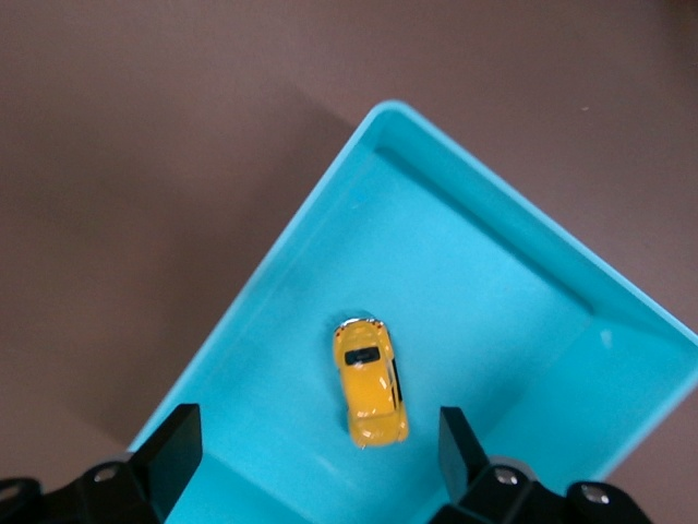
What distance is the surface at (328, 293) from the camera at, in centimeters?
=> about 33.5cm
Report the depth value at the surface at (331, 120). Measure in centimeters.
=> about 31.3cm
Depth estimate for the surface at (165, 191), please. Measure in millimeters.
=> about 324mm
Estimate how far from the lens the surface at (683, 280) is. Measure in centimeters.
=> about 32.7cm
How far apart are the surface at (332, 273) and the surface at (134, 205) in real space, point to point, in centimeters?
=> about 16.2cm
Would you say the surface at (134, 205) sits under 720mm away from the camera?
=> yes
